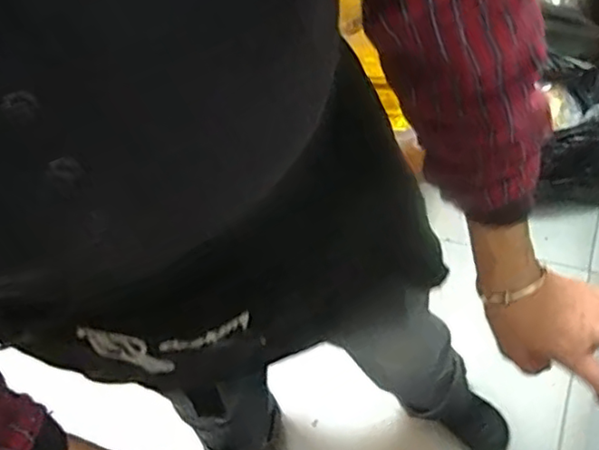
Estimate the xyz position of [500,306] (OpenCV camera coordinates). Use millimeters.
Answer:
(166, 66, 483)

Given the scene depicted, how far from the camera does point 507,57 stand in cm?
35.5

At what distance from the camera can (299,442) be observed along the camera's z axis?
1.35 m

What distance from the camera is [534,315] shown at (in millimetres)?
482

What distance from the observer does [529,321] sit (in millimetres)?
481

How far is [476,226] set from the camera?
1.501ft

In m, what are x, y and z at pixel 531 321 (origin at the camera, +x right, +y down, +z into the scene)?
(0.192, 0.079, 0.481)

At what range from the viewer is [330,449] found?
1354 mm

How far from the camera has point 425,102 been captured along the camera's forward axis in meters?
0.40

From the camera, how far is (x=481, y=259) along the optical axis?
1.550 ft

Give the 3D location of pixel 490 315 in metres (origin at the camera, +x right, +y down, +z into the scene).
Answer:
(0.159, 0.074, 0.489)

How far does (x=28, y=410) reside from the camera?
453mm
